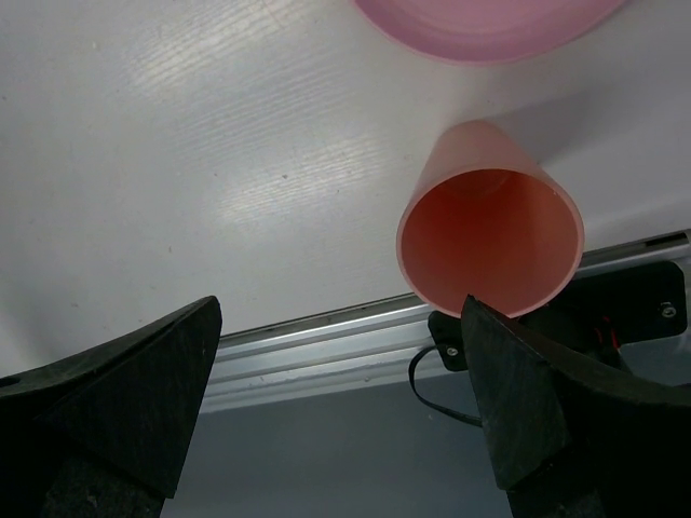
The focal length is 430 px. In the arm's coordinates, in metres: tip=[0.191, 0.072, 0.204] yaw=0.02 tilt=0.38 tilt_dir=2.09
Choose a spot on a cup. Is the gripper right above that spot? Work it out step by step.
Cup: pixel (490, 231)
Where the gripper would land: (400, 146)
Gap right in the image ≈ 0.067 m
Gap up in the image ≈ -0.039 m
Image right, in the arm's axes = (cos(yaw), sin(yaw)) = (cos(0.02), sin(0.02)) = (1.000, 0.020)
Image up, in the arm's axes = (-sin(yaw), cos(yaw)) = (-0.020, 1.000)
Move = gap right × image right + gap up × image up = 0.067 × (1.000, 0.020) + (-0.039) × (-0.020, 1.000) = (0.068, -0.038) m
New position = tip + move = (0.191, 0.072) + (0.068, -0.038) = (0.259, 0.034) m
Length of the move = √(0.068² + (-0.038)²) = 0.078 m
Lined up (within 0.02 m)? 0.078 ≥ 0.02, so no
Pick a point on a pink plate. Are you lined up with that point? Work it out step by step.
Pink plate: pixel (461, 31)
Where the gripper would land: (400, 146)
Gap right in the image ≈ 0.036 m
Gap up in the image ≈ 0.077 m
Image right, in the arm's axes = (cos(yaw), sin(yaw)) = (cos(0.02), sin(0.02)) = (1.000, 0.020)
Image up, in the arm's axes = (-sin(yaw), cos(yaw)) = (-0.020, 1.000)
Move = gap right × image right + gap up × image up = 0.036 × (1.000, 0.020) + 0.077 × (-0.020, 1.000) = (0.034, 0.078) m
New position = tip + move = (0.191, 0.072) + (0.034, 0.078) = (0.225, 0.150) m
Length of the move = √(0.034² + 0.078²) = 0.085 m
Lined up (within 0.02 m)? 0.085 ≥ 0.02, so no
